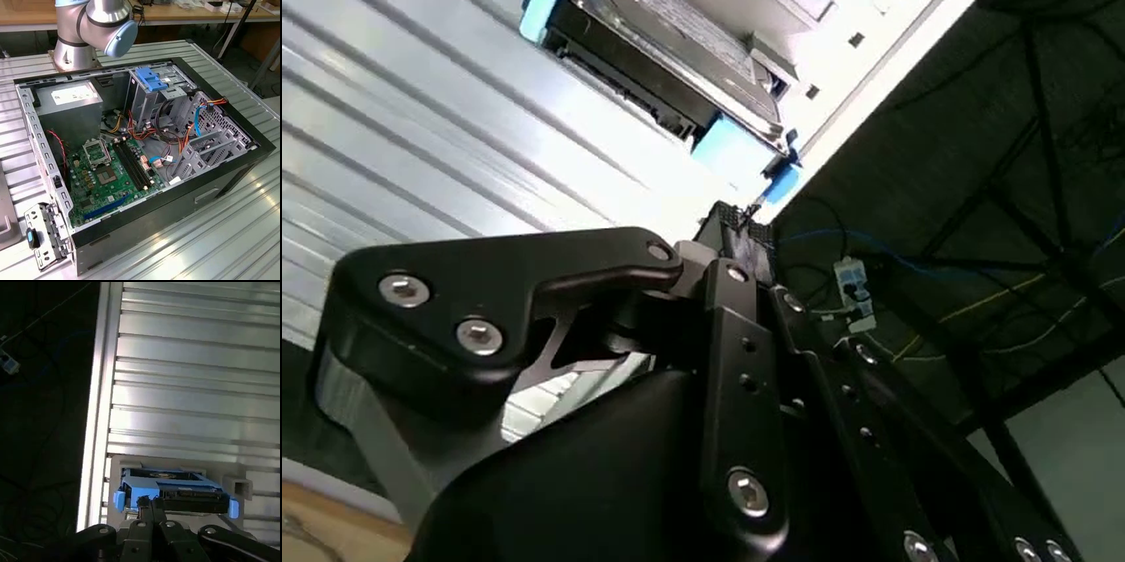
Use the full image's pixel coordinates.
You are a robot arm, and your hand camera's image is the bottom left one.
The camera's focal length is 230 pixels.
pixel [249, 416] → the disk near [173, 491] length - 23.3 centimeters
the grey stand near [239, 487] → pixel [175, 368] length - 20.9 centimeters
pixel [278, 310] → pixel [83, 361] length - 97.4 centimeters
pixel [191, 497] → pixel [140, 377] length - 22.0 centimeters
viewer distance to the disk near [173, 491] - 21.9 centimeters
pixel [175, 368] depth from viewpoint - 38.1 centimeters
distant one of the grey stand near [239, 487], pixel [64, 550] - the grey stand near [239, 487]
